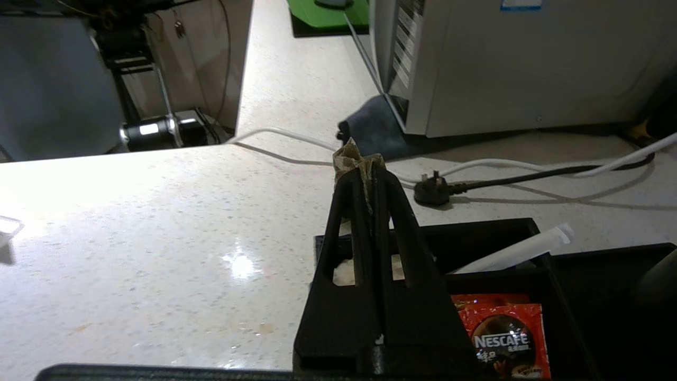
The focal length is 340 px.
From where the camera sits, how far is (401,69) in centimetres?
41.6

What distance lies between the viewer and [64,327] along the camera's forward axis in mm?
285

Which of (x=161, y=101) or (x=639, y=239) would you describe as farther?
(x=161, y=101)

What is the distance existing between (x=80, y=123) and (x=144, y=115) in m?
0.368

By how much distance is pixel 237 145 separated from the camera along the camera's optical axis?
466 mm

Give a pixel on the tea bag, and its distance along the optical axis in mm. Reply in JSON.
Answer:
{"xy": [353, 159], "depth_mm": 130}

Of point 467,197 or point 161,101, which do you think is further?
point 161,101

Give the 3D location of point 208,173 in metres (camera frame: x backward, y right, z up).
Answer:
(-0.425, -0.163, 0.025)

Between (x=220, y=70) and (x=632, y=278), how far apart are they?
4.752ft

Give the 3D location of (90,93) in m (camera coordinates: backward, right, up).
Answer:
(-1.323, -0.978, 0.393)

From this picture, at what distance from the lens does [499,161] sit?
1.280 feet

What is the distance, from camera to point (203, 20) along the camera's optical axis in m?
1.255

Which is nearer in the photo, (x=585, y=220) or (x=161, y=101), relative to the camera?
(x=585, y=220)

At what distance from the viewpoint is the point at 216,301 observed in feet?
0.985

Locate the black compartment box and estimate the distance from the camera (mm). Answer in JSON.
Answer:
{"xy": [557, 298], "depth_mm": 220}

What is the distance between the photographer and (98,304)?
0.984ft

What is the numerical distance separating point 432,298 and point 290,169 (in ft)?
1.197

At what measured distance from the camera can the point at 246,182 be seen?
1.349 feet

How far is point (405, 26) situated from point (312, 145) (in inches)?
7.36
